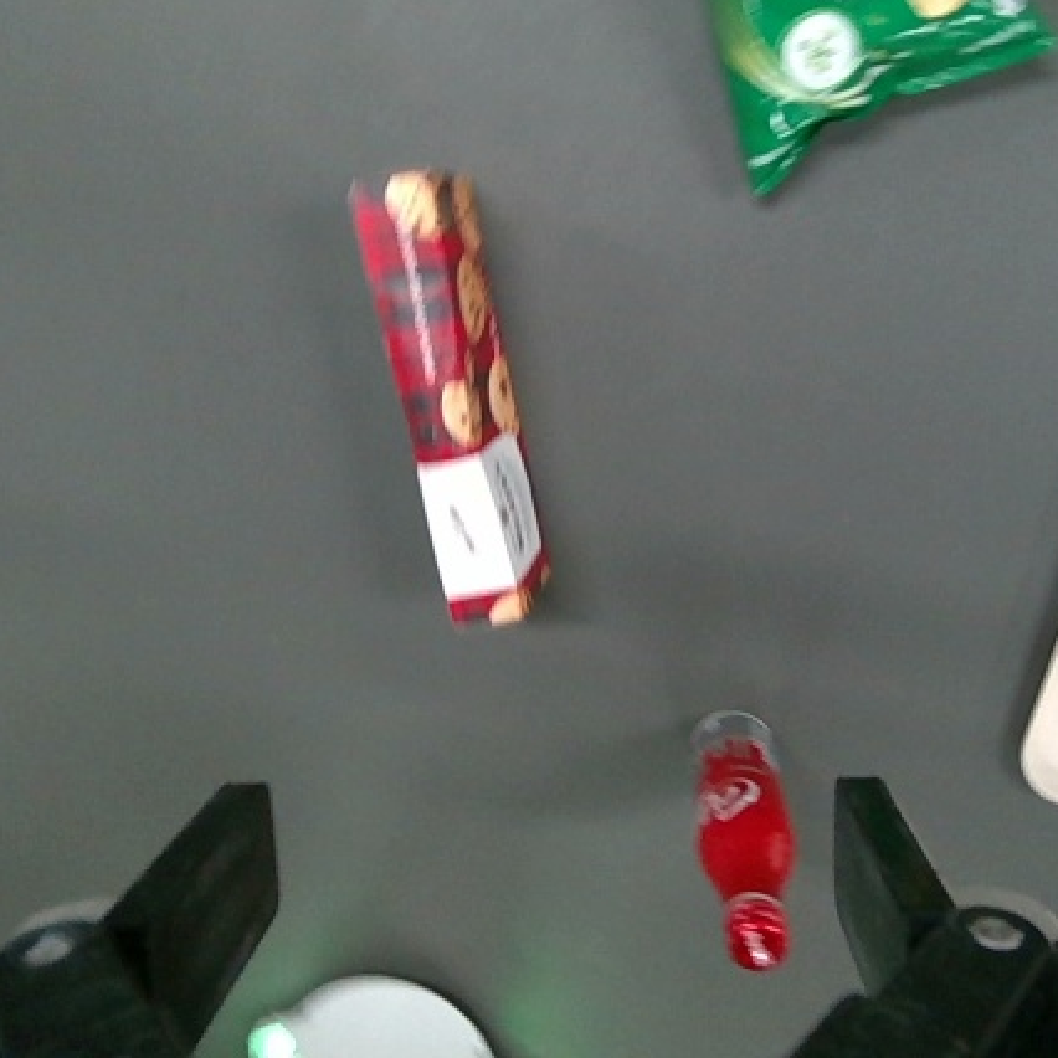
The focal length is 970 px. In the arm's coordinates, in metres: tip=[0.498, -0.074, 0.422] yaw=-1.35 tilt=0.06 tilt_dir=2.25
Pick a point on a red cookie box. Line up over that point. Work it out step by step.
Red cookie box: at (420, 237)
Spot straight below the gripper: (633, 426)
Error right in the image ≈ -0.103 m
Error up in the image ≈ 0.108 m
Image right, in the arm's axes = (cos(yaw), sin(yaw)) = (cos(-1.35), sin(-1.35)) = (0.219, -0.976)
Image up, in the arm's axes = (-sin(yaw), cos(yaw)) = (0.976, 0.219)
Move = error right × image right + error up × image up = -0.103 × (0.219, -0.976) + 0.108 × (0.976, 0.219) = (0.083, 0.124) m
New position = tip + move = (0.498, -0.074) + (0.083, 0.124) = (0.581, 0.050) m
Length of the move = √(0.083² + 0.124²) = 0.149 m
Already lined up (within 0.02 m)? 0.149 ≥ 0.02, so no
